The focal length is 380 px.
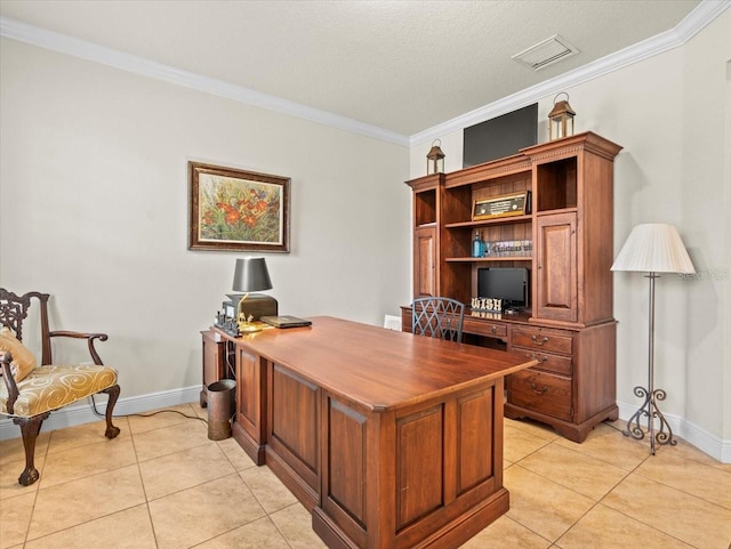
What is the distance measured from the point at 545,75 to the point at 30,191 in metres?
4.11

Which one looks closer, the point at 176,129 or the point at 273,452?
the point at 273,452

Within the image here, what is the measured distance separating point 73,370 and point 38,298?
68 cm

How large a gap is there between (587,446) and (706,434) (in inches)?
28.6

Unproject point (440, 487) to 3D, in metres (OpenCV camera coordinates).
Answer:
(0.31, 0.88, 1.59)

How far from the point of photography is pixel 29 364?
2.38 metres

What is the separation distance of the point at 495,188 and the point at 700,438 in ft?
8.23

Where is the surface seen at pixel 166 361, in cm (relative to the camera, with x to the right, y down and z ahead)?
(-170, 74, 327)

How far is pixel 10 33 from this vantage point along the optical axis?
2623 mm

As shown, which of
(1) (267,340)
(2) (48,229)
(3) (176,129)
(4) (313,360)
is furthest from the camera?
(3) (176,129)

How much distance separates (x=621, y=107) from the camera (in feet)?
9.86

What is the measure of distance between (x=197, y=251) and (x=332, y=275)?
1.43 meters

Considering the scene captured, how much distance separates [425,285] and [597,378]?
68.2 inches

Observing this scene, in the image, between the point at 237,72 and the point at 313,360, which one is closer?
the point at 313,360

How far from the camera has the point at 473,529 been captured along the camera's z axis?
5.56 ft

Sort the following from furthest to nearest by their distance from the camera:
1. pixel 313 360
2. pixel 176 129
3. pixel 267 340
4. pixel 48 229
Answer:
pixel 176 129
pixel 48 229
pixel 267 340
pixel 313 360

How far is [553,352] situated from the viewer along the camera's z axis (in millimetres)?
2803

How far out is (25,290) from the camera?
2.71 meters

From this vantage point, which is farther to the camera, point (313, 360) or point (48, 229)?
point (48, 229)

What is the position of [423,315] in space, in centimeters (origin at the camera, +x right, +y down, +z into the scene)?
(50, 36, 333)

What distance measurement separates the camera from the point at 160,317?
323cm

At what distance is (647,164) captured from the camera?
9.39 feet

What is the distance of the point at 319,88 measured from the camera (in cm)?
355
